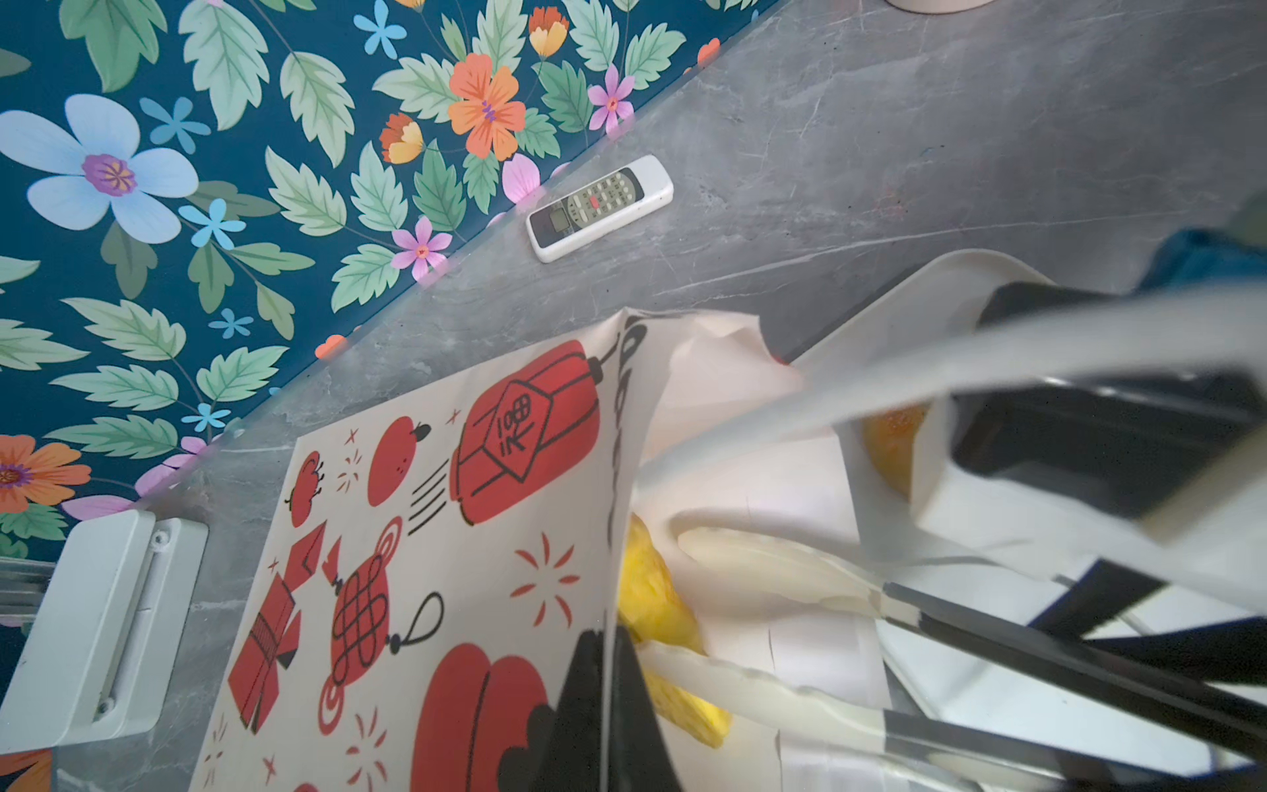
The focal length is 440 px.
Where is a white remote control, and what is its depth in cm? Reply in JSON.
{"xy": [631, 191], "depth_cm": 39.1}
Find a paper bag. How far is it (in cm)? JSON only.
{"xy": [437, 573], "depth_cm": 14.1}
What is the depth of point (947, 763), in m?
0.13
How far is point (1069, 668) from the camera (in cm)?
14.1
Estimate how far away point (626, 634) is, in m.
0.08
